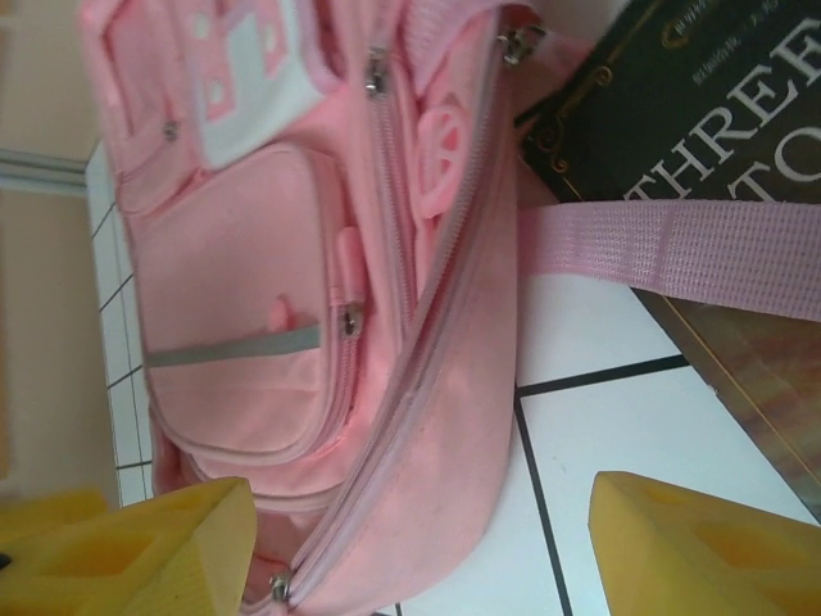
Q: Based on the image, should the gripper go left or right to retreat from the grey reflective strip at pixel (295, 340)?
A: right
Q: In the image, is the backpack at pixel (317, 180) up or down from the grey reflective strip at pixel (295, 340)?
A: up
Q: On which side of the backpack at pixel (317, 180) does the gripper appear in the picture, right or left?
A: right
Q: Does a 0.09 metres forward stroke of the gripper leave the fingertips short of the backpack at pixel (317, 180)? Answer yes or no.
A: yes
